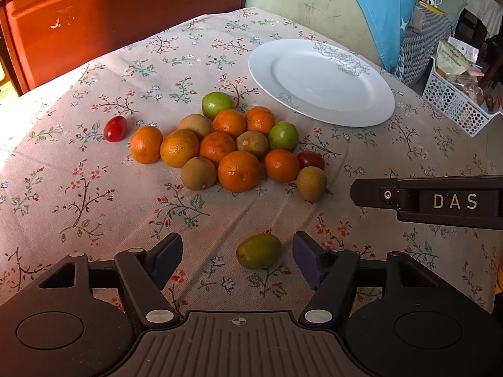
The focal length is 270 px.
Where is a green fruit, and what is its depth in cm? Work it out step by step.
Position in the image: (260, 250)
Edge pixels: (236, 255), (281, 246)
Span in pixels = √((281 - 236)² + (255 - 246)²) = 46 px
Actual span ≈ 3.1 cm
Distance = focal length · actual span / span in pixels = 270 · 3.1 / 46 = 18.2 cm
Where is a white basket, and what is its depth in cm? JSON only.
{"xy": [456, 105], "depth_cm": 92.2}
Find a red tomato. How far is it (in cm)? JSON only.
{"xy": [115, 129], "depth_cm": 23.2}
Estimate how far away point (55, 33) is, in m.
0.266
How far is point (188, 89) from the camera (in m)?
0.302
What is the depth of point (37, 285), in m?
0.063
